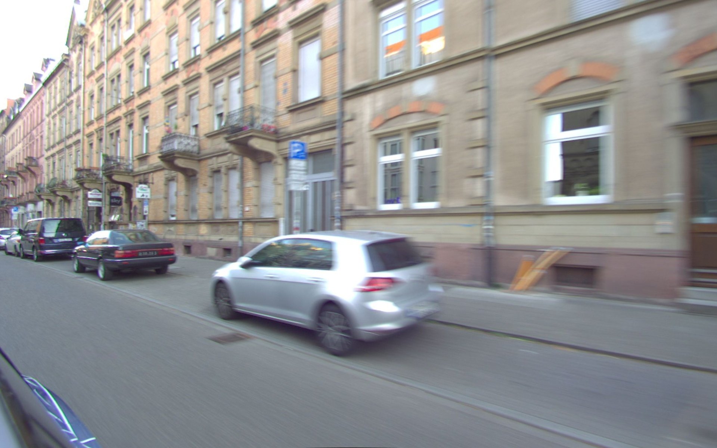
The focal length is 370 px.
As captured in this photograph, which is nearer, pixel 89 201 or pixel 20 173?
pixel 89 201

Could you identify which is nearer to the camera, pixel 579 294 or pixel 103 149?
pixel 579 294

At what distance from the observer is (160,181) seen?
766 inches

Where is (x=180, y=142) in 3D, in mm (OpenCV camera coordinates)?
(-7469, -3363, 16116)

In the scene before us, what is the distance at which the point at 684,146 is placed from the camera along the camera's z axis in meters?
6.10

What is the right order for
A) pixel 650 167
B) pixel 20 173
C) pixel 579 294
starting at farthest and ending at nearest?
pixel 20 173, pixel 579 294, pixel 650 167

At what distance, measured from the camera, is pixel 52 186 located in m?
30.0

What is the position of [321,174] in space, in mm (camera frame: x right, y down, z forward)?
(-1006, -1506, 11839)

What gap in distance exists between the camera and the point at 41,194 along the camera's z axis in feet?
109

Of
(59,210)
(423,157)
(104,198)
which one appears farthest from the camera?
(59,210)

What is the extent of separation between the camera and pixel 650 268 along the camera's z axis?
6.26 meters

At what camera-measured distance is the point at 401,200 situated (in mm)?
9865

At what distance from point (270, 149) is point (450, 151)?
669cm

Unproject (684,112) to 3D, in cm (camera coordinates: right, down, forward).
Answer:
(543, -175, 610)

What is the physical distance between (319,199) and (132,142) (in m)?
17.2

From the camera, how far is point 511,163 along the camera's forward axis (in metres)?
7.86

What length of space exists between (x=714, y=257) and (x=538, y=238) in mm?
2574

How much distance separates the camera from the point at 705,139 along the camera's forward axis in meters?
6.06

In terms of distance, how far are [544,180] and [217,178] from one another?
12.9m

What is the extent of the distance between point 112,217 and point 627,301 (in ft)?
90.4

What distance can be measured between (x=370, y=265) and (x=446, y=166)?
667cm

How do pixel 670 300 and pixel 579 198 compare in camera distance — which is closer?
pixel 670 300

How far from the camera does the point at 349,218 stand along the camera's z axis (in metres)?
10.6
